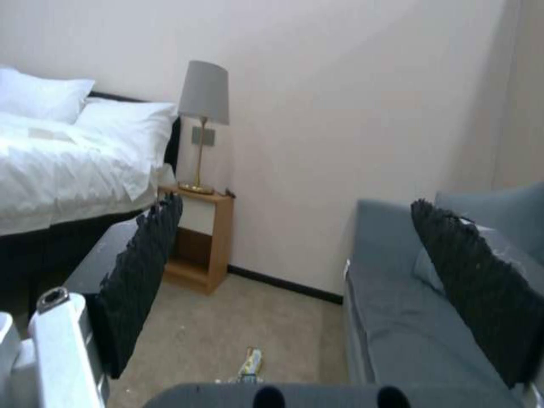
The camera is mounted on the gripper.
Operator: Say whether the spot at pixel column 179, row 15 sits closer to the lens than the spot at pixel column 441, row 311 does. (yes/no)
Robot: No
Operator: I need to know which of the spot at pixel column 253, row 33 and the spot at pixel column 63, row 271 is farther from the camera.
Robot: The spot at pixel column 253, row 33
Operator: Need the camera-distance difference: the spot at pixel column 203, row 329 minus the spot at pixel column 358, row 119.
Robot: -0.46m
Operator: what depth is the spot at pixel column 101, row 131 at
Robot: 1.74m
